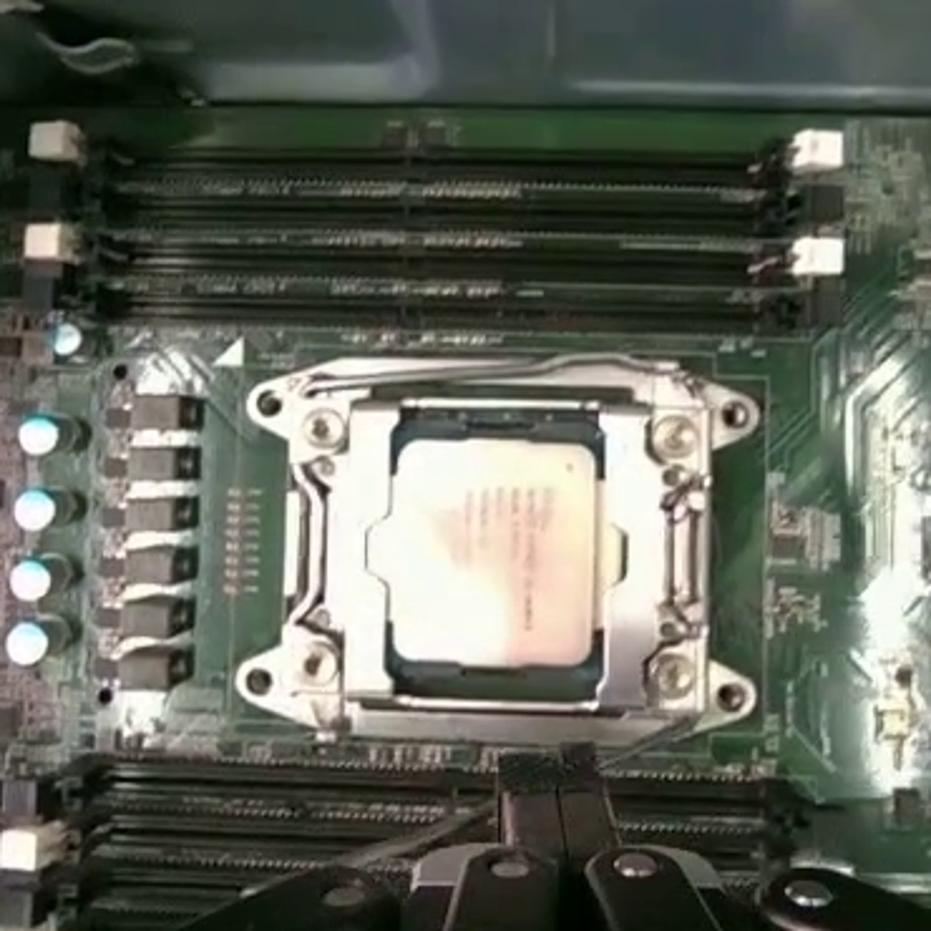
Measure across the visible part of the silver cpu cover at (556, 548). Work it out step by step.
Real span ≈ 8.3 cm
Endpoints: (287, 544), (710, 551)
Span in pixels = √((710 - 287)² + (551 - 544)²) = 423 px
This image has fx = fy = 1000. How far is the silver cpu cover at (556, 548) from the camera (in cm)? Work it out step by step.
Distance from the camera = focal length · real span / span in pixels = 1000 · 8.3 / 423 = 19.6 cm
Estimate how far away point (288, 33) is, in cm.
18.7
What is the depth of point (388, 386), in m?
0.20
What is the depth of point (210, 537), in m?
0.20
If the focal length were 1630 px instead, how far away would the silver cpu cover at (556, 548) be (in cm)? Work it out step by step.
Distance from the camera = focal length · real span / span in pixels = 1630 · 8.3 / 423 = 32.0 cm
